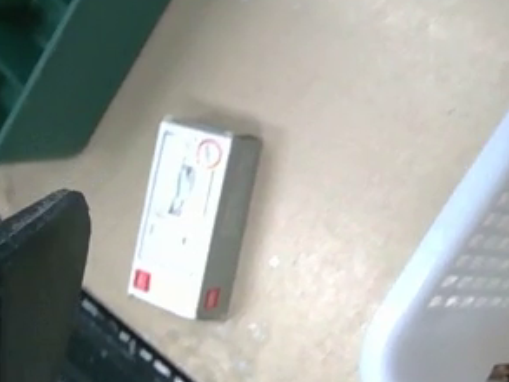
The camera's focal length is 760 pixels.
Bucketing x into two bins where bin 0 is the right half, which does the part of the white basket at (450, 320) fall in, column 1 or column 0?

Column 0.

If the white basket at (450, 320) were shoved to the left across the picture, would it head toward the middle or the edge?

The middle.

